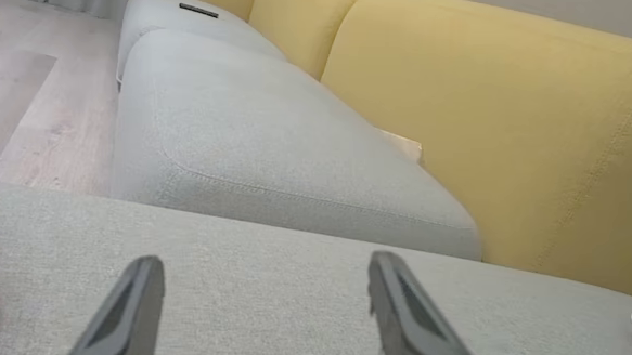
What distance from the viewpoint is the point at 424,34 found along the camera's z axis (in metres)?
1.300

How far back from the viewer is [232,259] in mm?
408

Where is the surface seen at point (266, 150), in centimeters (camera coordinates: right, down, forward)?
(-7.4, -3.8, 78.0)

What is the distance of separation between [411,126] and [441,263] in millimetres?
715

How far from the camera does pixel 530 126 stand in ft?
3.022

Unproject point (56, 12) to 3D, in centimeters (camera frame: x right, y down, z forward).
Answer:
(-161.0, -103.4, 323.3)

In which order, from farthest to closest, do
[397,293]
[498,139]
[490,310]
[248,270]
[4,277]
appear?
[498,139]
[490,310]
[248,270]
[4,277]
[397,293]

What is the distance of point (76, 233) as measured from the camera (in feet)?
1.221

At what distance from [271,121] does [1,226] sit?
584 millimetres

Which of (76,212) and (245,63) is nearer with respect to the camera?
(76,212)

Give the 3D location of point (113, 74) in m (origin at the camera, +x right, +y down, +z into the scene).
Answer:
(-0.901, -0.462, 2.323)

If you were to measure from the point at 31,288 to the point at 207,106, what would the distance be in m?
0.621

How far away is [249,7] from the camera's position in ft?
9.504

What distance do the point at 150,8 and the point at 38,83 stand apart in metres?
0.496

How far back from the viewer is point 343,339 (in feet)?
1.160

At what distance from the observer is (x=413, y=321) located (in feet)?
0.277

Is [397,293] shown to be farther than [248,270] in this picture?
No

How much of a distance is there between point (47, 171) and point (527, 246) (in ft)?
3.522

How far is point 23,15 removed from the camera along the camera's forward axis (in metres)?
2.784

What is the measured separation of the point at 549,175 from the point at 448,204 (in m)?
0.156

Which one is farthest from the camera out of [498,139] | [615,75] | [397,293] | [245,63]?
[245,63]

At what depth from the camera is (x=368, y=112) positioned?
145.6 cm

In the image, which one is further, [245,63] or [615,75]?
[245,63]
